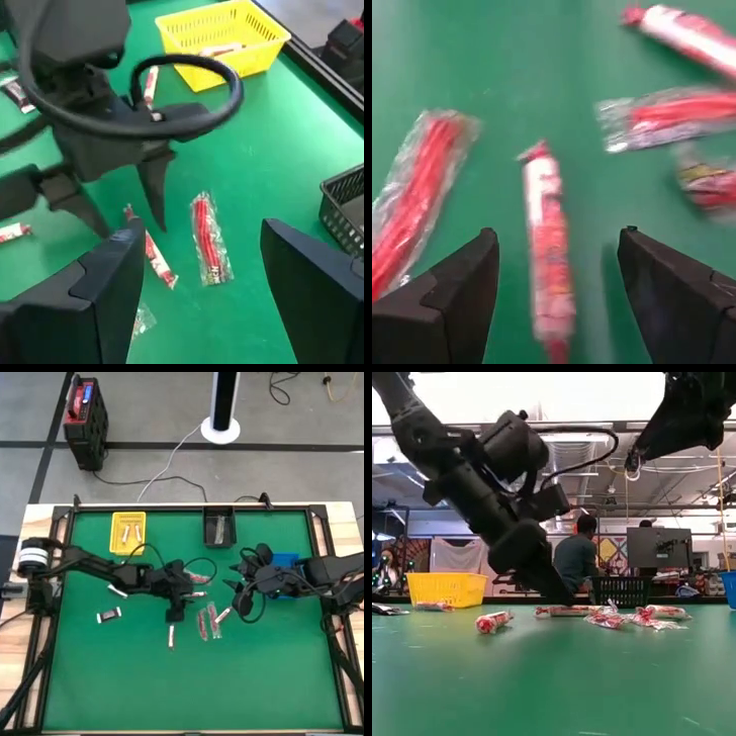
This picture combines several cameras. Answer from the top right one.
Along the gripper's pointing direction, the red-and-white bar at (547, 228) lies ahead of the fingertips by 7 millimeters.
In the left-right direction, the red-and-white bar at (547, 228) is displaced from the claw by 4 millimeters left.
